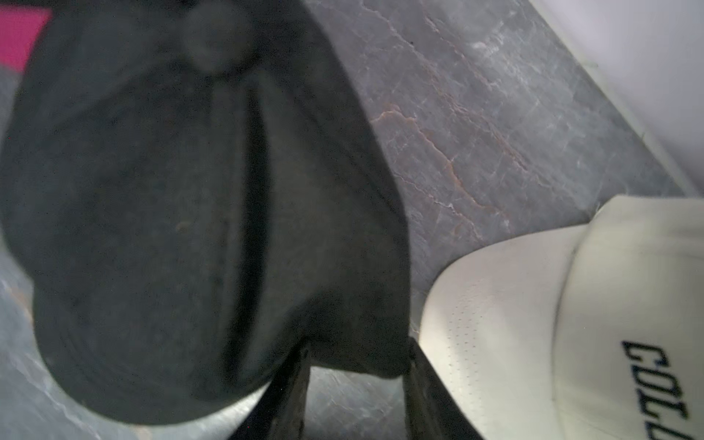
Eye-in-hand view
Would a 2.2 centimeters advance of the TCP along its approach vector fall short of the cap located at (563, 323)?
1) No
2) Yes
2
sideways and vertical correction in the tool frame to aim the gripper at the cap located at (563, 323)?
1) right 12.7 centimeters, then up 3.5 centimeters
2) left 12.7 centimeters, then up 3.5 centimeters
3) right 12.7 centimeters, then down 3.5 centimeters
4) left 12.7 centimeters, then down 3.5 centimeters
3
